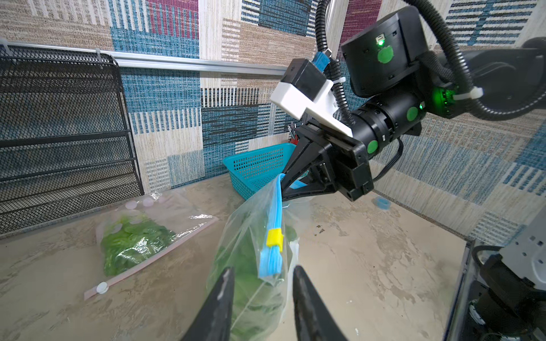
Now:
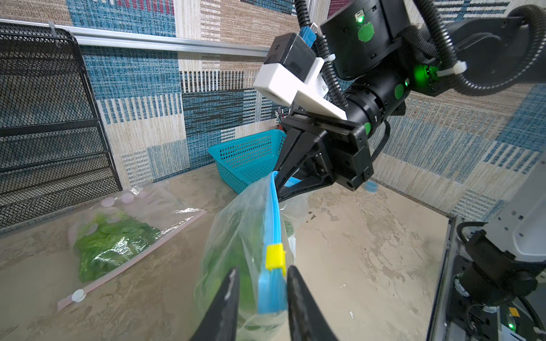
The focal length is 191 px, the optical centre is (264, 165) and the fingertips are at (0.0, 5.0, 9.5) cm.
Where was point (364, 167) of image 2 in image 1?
[364, 181]
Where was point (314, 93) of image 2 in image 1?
[322, 111]
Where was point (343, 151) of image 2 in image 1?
[345, 165]
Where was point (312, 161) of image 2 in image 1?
[317, 169]
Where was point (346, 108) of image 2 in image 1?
[353, 125]
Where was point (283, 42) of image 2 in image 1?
[297, 65]
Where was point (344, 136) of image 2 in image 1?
[346, 151]
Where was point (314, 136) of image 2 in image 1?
[319, 148]
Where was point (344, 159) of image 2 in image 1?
[346, 172]
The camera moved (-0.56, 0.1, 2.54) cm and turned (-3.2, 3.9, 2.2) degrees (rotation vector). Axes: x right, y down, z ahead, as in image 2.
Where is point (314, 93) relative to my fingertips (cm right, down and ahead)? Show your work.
Match in image 1: (322, 111)
Lens distortion: small
Corrected for the turn = (322, 111) rotated by (3.2, -3.9, -2.2) degrees = (307, 98)
Shift in x = 307 - 314 = -7 px, too small to triangulate
Depth by eye ≈ 16.3 cm
Right of the camera ≈ 4.3 cm
Down from the camera ≈ -5.7 cm
Offset = (right, down, depth) - fingertips = (4.3, -5.7, 16.3) - (0.0, 5.0, 9.5) = (4.3, -10.7, 6.8) cm
Between the fingers? no
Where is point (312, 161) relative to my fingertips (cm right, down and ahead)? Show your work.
Match in image 1: (317, 169)
Lens distortion: small, but non-square pixels can throw off triangulation
Depth by eye ≈ 20.1 cm
Right of the camera = (x - centre x) · depth / focal length = (312 - 264) · 20.1 / 191 = 5.1 cm
Down from the camera = (y - centre y) · depth / focal length = (161 - 165) · 20.1 / 191 = -0.4 cm
Offset = (right, down, depth) - fingertips = (5.1, -0.4, 20.1) - (0.0, 5.0, 9.5) = (5.1, -5.4, 10.6) cm
Between the fingers? no
